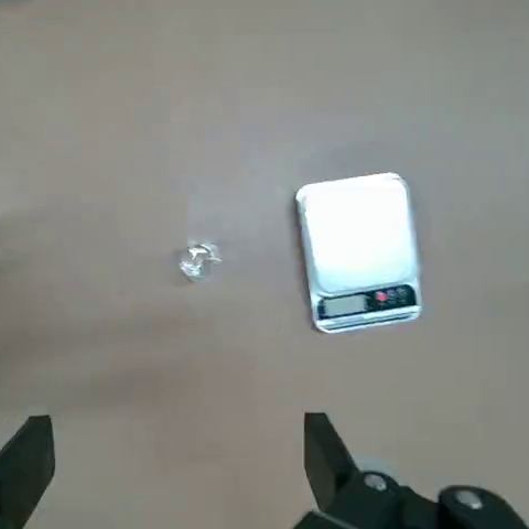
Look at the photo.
[request] How far away is the cup from the hand's fingertips?
[reply] about 44.4 cm
